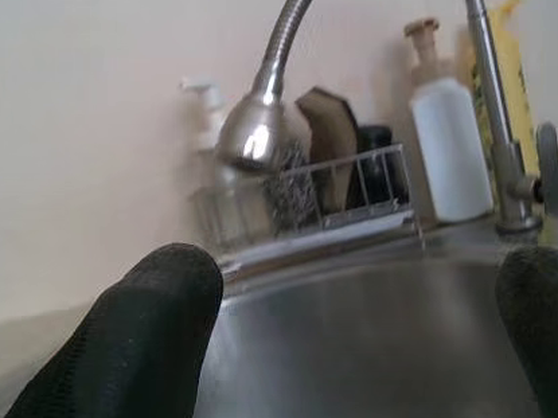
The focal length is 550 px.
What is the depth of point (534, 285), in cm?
8.9
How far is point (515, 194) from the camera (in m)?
0.444
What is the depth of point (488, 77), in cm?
43.7
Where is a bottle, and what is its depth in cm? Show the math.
Position in the image: (444, 114)
Endpoints: (422, 20), (467, 218)
Apparent size = √((467 − 422)² + (218 − 20)²) = 203 px
Real size ≈ 18.5 cm
Distance = focal length × real size / apparent size = 550 × 18.5 / 203 = 50.1 cm
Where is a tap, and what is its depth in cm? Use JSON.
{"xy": [249, 140], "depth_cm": 30.0}
